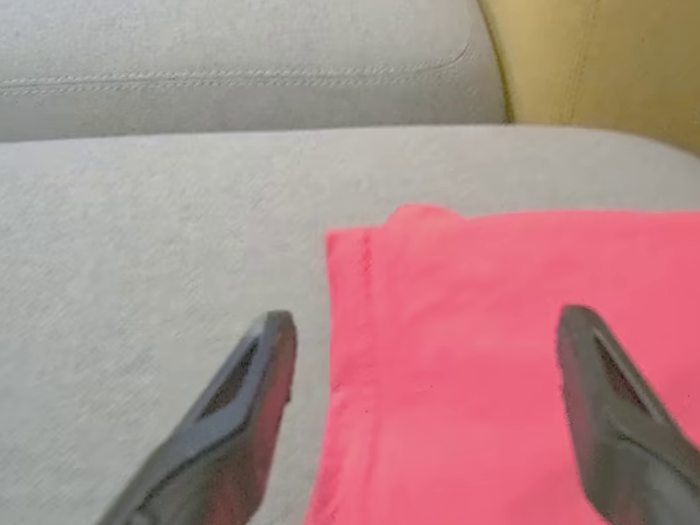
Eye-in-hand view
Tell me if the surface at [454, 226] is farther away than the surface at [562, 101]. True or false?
False
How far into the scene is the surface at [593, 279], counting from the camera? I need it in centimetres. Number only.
20.4
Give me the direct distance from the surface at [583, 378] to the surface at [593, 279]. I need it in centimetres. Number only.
12.4
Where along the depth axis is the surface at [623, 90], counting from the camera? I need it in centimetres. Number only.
44.7
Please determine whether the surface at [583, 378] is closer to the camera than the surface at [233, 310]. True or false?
True
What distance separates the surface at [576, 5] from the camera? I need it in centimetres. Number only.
43.1
